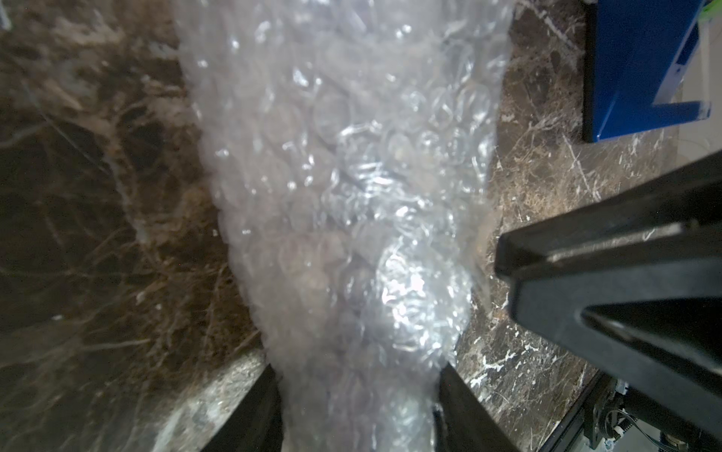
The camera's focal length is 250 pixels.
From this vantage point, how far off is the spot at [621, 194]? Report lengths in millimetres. 77 millimetres.
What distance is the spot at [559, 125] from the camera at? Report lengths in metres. 0.222 metres.
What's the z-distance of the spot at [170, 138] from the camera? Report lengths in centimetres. 8.8 centimetres.
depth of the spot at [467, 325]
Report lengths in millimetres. 182 millimetres.
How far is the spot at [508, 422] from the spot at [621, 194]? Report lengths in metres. 0.239 metres.
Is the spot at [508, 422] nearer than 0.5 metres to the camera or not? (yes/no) Yes.
